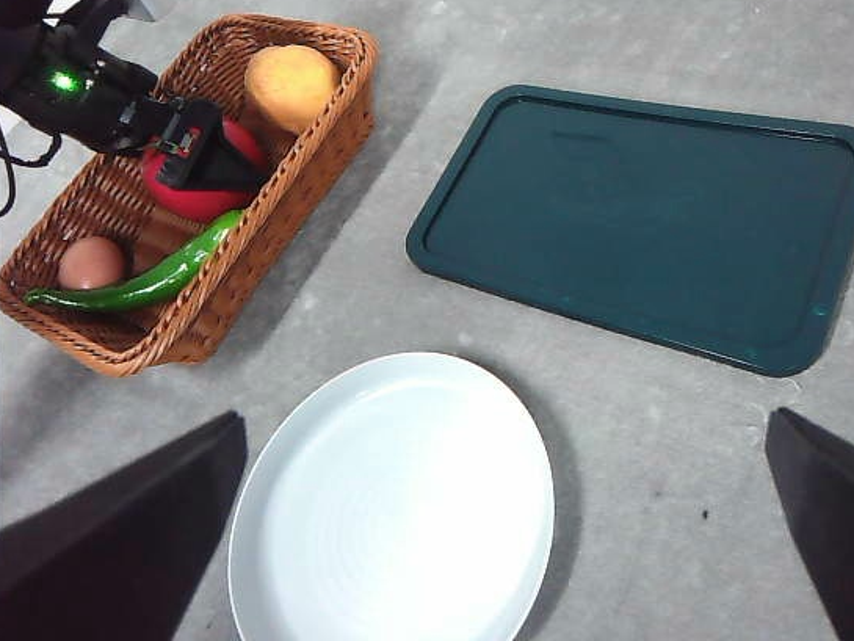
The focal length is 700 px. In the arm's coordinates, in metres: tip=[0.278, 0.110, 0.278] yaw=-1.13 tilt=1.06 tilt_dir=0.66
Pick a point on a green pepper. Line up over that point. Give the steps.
Green pepper: pixel (140, 281)
Going straight down, the gripper lands: below the image
Gap right in the image ≈ -0.339 m
Gap up in the image ≈ 0.234 m
Image right, in the arm's axes = (cos(yaw), sin(yaw)) = (cos(-1.13), sin(-1.13)) = (0.427, -0.904)
Image up, in the arm's axes = (-sin(yaw), cos(yaw)) = (0.904, 0.427)
Move = gap right × image right + gap up × image up = -0.339 × (0.427, -0.904) + 0.234 × (0.904, 0.427) = (0.067, 0.406) m
New position = tip + move = (0.278, 0.110) + (0.067, 0.406) = (0.345, 0.516) m
Distance to move = √(0.067² + 0.406²) = 0.411 m
Lined up to begin with (within 0.02 m)? 0.411 ≥ 0.02, so no
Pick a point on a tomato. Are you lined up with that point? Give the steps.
Tomato: pixel (182, 198)
Going straight down, the gripper lands: below the image
Gap right in the image ≈ -0.303 m
Gap up in the image ≈ 0.282 m
Image right, in the arm's axes = (cos(yaw), sin(yaw)) = (cos(-1.13), sin(-1.13)) = (0.427, -0.904)
Image up, in the arm's axes = (-sin(yaw), cos(yaw)) = (0.904, 0.427)
Move = gap right × image right + gap up × image up = -0.303 × (0.427, -0.904) + 0.282 × (0.904, 0.427) = (0.126, 0.394) m
New position = tip + move = (0.278, 0.110) + (0.126, 0.394) = (0.404, 0.504) m
Distance to move = √(0.126² + 0.394²) = 0.414 m
Lined up (within 0.02 m)? 0.414 ≥ 0.02, so no
